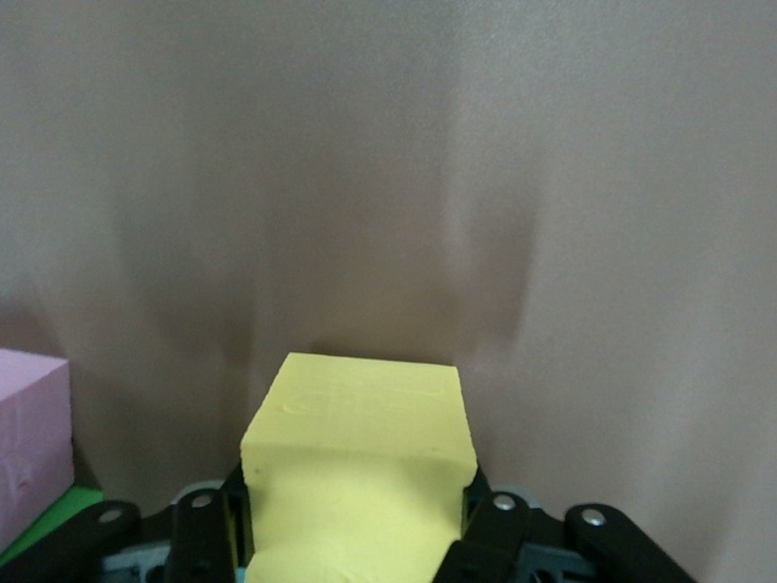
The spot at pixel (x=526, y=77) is 0.000 m above the tabletop.
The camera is 0.163 m above the tabletop.
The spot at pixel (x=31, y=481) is 0.023 m above the tabletop.
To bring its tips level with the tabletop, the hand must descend 0.026 m.
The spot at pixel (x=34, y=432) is 0.019 m above the tabletop.
